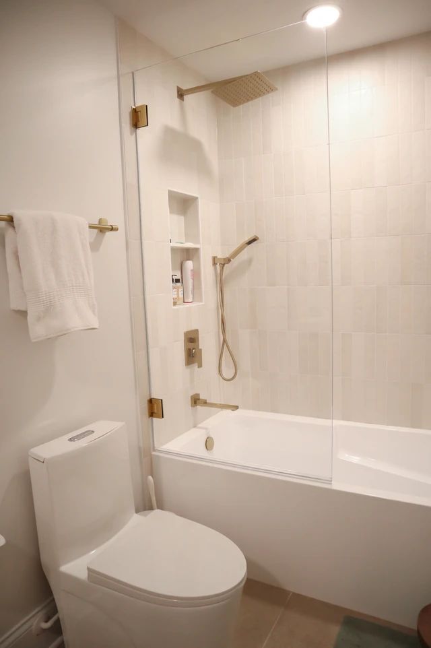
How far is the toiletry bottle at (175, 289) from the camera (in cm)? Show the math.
Endpoints: (174, 274), (174, 305)
Physical size: about 17.3 cm
Size in pixels = 305 - 274 = 31 px
Focal length: about 450 px
Distance = focal length * physical size / size in pixels = 450 * 17.3 / 31 = 251.1 cm
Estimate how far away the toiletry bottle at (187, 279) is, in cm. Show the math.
Endpoints: (187, 260), (187, 303)
Physical size: about 24.5 cm
Size in pixels = 303 - 260 = 43 px
Distance = focal length * physical size / size in pixels = 450 * 24.5 / 43 = 256.4 cm
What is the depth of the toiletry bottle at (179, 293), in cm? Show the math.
Endpoints: (178, 277), (180, 305)
Physical size: about 15.3 cm
Size in pixels = sqrt((180 - 178)^2 + (305 - 277)^2) = 28 px
Distance = focal length * physical size / size in pixels = 450 * 15.3 / 28 = 245.9 cm
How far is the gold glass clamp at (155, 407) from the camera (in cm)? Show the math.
Endpoints: (155, 397), (155, 418)
Physical size: about 10.7 cm
Size in pixels = 418 - 397 = 21 px
Distance = focal length * physical size / size in pixels = 450 * 10.7 / 21 = 229.3 cm
